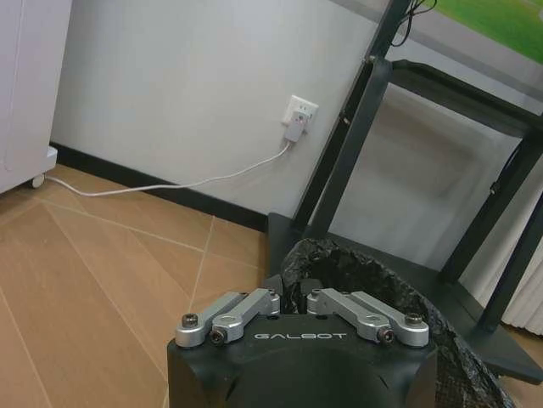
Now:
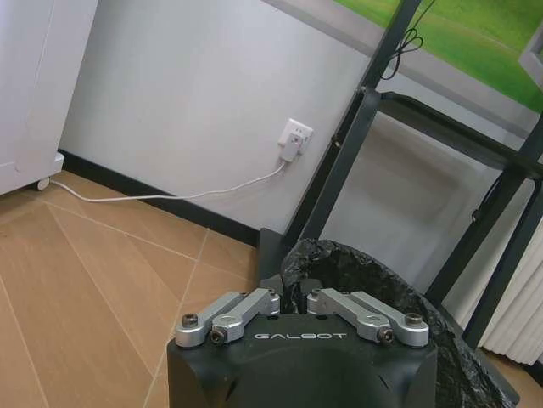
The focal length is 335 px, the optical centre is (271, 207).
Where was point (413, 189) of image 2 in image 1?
[426, 164]
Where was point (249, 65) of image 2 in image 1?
[246, 40]
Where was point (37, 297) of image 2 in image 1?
[40, 305]
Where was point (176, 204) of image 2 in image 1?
[179, 193]
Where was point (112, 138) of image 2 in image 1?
[106, 127]
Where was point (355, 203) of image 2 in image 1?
[365, 181]
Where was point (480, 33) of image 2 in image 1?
out of view
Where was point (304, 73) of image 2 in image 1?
[305, 45]
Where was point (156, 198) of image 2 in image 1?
[158, 188]
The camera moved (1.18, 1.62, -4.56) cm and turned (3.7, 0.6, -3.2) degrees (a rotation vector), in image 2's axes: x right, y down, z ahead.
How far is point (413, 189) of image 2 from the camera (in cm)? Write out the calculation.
Match in image 1: (426, 164)
Lens distortion: small
Without the rotation = (426, 164) rotated by (-3.7, -0.6, 3.2) degrees = (422, 194)
Parallax in x = 422 - 413 = 9 px, too small to triangulate
Estimated depth ~ 111.2 cm
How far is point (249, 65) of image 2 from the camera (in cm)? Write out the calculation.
Match in image 1: (246, 40)
Lens distortion: small
Without the rotation = (246, 40) rotated by (-3.7, -0.6, 3.2) degrees = (252, 65)
Parallax in x = 252 - 249 = 3 px, too small to triangulate
Estimated depth ~ 97.6 cm
